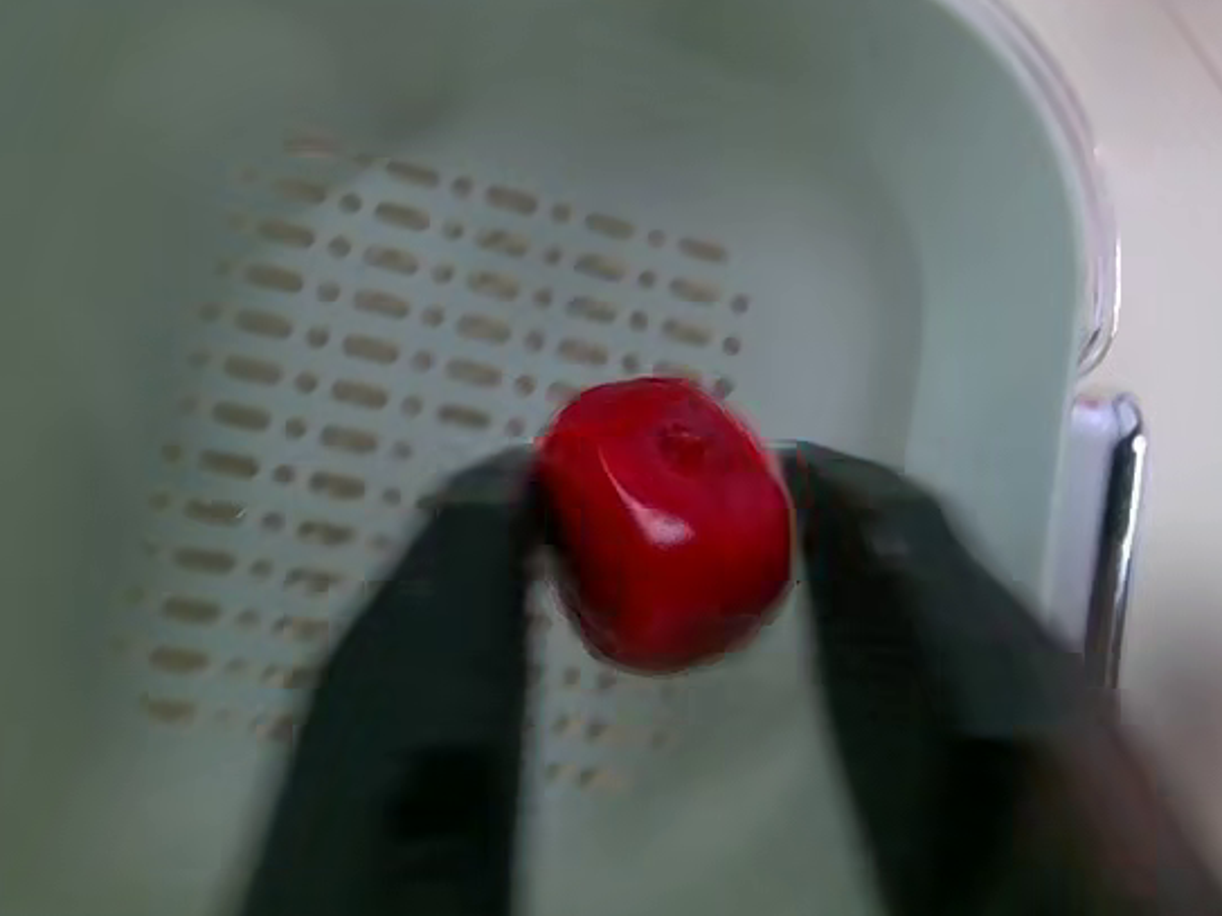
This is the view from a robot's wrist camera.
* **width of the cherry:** 0.023 metres
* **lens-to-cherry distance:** 0.082 metres
